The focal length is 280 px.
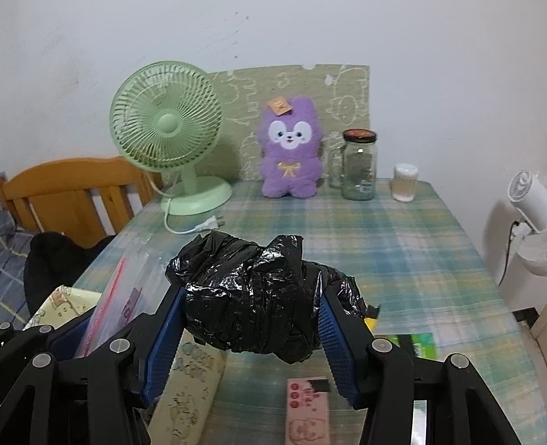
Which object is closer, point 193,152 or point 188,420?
point 188,420

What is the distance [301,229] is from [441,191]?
0.453 meters

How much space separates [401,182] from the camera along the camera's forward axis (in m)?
0.545

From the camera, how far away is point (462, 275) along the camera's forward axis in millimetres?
355

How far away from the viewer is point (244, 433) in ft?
0.685

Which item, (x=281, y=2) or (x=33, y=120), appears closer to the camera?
(x=281, y=2)

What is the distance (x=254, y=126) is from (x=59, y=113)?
64.3cm

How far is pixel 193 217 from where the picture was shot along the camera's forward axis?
0.568 m

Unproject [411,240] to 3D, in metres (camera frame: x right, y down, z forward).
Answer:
(0.243, 0.032, 0.444)

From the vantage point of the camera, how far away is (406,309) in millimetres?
324

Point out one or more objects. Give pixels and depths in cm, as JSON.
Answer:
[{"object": "table", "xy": [410, 245], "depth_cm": 43.2}, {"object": "black plastic bag", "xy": [257, 294], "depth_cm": 10.6}]

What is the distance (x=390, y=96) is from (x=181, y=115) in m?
0.464

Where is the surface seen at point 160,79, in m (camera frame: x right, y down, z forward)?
(-0.192, -0.249, 0.408)

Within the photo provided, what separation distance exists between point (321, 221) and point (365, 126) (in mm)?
275

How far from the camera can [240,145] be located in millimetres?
667

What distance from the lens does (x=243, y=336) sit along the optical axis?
0.104 m

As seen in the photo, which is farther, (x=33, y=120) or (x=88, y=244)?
(x=88, y=244)

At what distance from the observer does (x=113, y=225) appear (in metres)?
0.823
